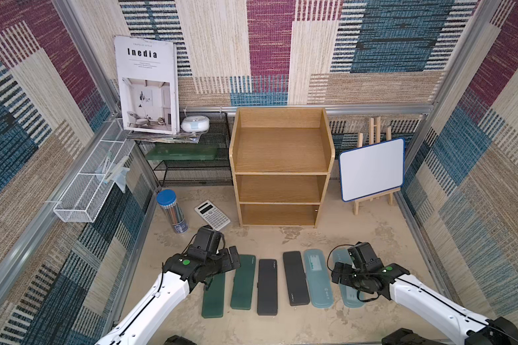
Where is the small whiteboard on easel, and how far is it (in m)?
(365, 171), 1.005 m
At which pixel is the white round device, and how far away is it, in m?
(191, 123), 0.891 m
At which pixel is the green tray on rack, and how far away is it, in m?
(159, 151), 1.009 m
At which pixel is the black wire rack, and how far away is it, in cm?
(170, 173), 120.9 cm
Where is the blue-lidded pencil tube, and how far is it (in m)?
(167, 198), 0.908 m
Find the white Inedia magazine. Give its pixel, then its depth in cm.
(148, 68), 77.2 cm
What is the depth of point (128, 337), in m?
0.426
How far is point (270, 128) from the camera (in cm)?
95.3
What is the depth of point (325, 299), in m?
0.867
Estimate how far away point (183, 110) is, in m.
0.930
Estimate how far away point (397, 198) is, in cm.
119.4
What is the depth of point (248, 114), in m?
0.929
